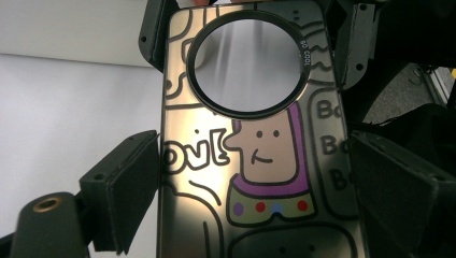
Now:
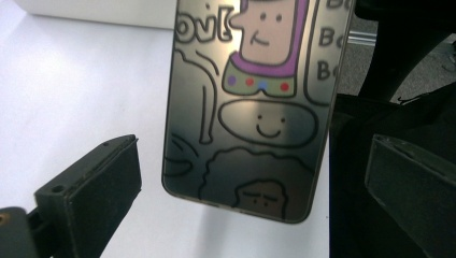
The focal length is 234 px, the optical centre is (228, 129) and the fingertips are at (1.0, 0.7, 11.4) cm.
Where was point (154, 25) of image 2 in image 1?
[127, 63]
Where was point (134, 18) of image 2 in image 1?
[106, 58]
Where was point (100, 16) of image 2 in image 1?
[70, 55]
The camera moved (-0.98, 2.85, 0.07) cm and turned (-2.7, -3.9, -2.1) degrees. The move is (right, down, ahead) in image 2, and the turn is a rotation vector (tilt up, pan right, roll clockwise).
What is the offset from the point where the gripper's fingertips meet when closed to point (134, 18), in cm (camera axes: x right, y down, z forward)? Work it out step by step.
In image 1: (106, 58)
Lens distortion: small
Without the rotation = (106, 58) rotated by (2.7, 3.9, 2.1) degrees = (127, 44)
Disparity in y = 44 - 18 = 26 px
Pixels from centre = 44 - 129 = -85 px
Depth = (focal length × move down - pixels from centre × move ahead) / disparity = (234 × 2.85 - (-85) × 0.07) / 26 = (666.9 - (-5.95)) / 26 = 672.85 / 26 = 25.9 cm
Right of the camera = (x - centre x) × depth / focal length = (134 - 228) × 25.9 / 234 = -10.4 cm
Down from the camera = (y - centre y) × depth / focal length = (18 - 129) × 25.9 / 234 = -12.3 cm
From the fingertips = (right, down, depth) - fingertips = (-10.4, -12.3, 25.9) - (1.0, 0.7, 11.4) = (-11.4, -13.0, 14.5) cm
Between the fingers? no
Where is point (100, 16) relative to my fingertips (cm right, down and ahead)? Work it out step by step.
In image 1: (70, 55)
Lens distortion: small
Without the rotation = (70, 55) rotated by (2.7, 3.9, 2.1) degrees = (93, 41)
Disparity in y = 41 - 16 = 25 px
Pixels from centre = 41 - 129 = -88 px
Depth = (focal length × move down - pixels from centre × move ahead) / disparity = (234 × 2.85 - (-88) × 0.07) / 25 = (666.9 - (-6.16)) / 25 = 673.06 / 25 = 26.9 cm
Right of the camera = (x - centre x) × depth / focal length = (100 - 228) × 26.9 / 234 = -14.7 cm
Down from the camera = (y - centre y) × depth / focal length = (16 - 129) × 26.9 / 234 = -13.0 cm
From the fingertips = (right, down, depth) - fingertips = (-14.7, -13.0, 26.9) - (1.0, 0.7, 11.4) = (-15.7, -13.7, 15.5) cm
Between the fingers? no
